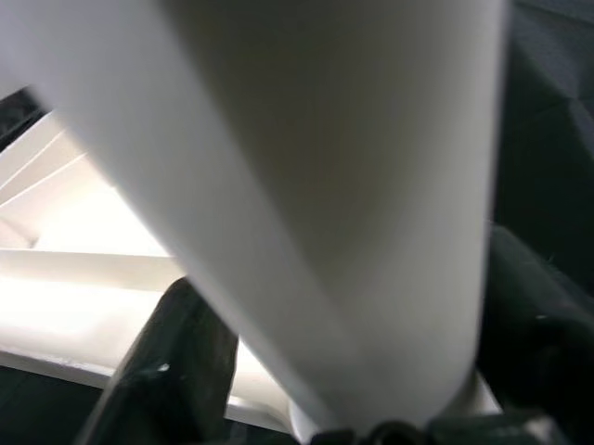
The leg at (326, 184) and the surface at (64, 292): distance? Use a full sentence. The direct distance between the leg at (326, 184) and the surface at (64, 292) works out to 23.4 centimeters.
camera to the surface at (71, 296) distance pls
Use a full sentence. Relative to the camera, the surface at (71, 296) sits at a depth of 22.5 centimeters.
Work out how far the surface at (304, 24) is from the surface at (435, 158). Reply in plain English. Straight-line distance, the surface at (304, 24) to the surface at (435, 158): 2.7 centimeters.
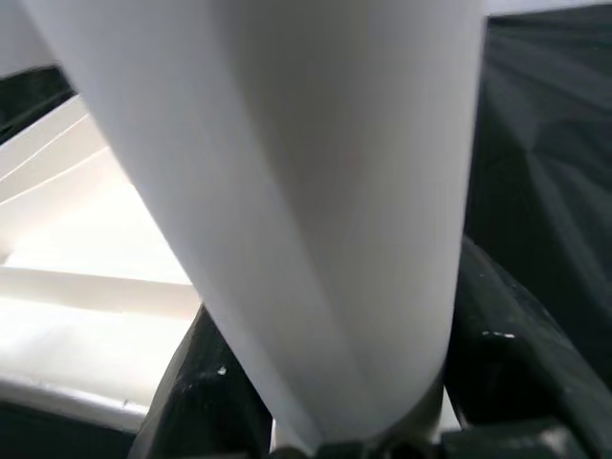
The leg at (316, 191) and the surface at (391, 123): distance? Use a full sentence. The direct distance between the leg at (316, 191) and the surface at (391, 123) works out to 1.3 centimeters.
camera to the surface at (415, 54) distance pls
Use a full sentence. Relative to the camera, the surface at (415, 54) sits at a depth of 4.5 centimeters.
Work out how far the surface at (411, 426) is from the surface at (554, 174). Reply in plain English. Straight-line distance, the surface at (411, 426) to the surface at (554, 174): 24.0 centimeters.
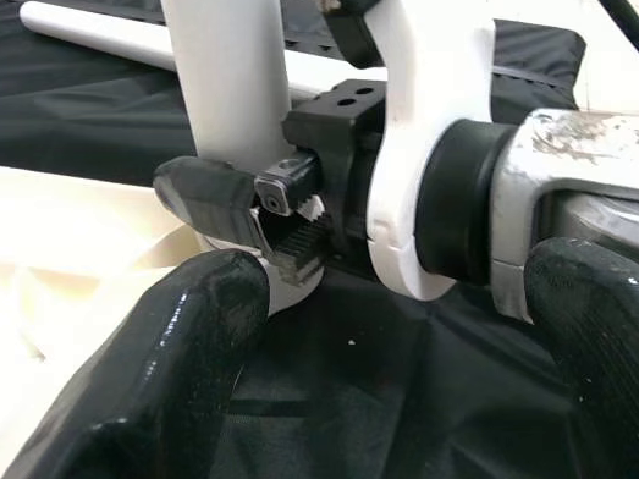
The clamped leg at (219, 56) and the surface at (567, 36): distance? Use a full sentence. The direct distance between the clamped leg at (219, 56) and the surface at (567, 36) works out to 38.3 centimeters.
camera to the clamped leg at (219, 56) distance pls
Use a full sentence. Relative to the camera, the clamped leg at (219, 56) sits at a depth of 15.6 centimeters.
Work out how far the surface at (527, 186) is from the surface at (563, 99). Reply in plain English. Straight-line distance, the surface at (527, 186) to the surface at (563, 99): 28.9 centimeters.
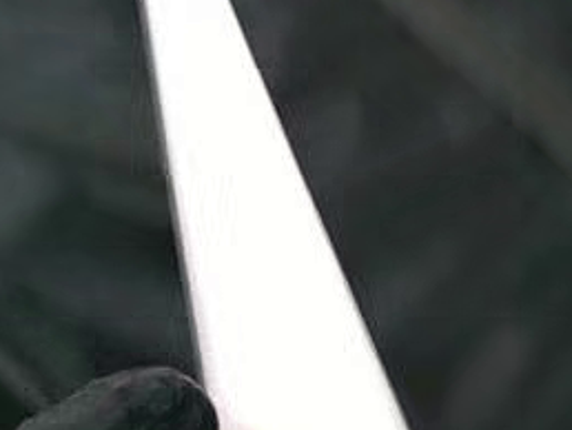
The surface at (282, 335) and the surface at (198, 395): distance? Use a full sentence. The direct distance between the surface at (282, 335) and the surface at (198, 395) works out to 3.8 centimeters.
camera to the surface at (211, 349) distance pls
Use a full sentence. Relative to the camera, the surface at (211, 349) sits at a depth of 13.6 centimeters.
Work out how far the loose leg at (269, 417) is from the surface at (267, 333). Reply in plain English. Straight-line distance, the loose leg at (269, 417) to the surface at (267, 333): 1.5 centimeters.
